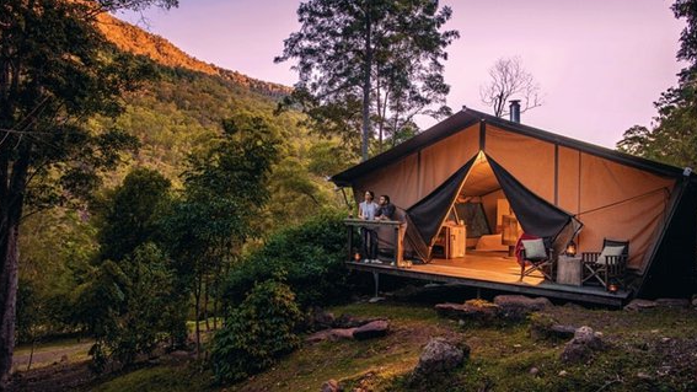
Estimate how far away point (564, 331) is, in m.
5.062
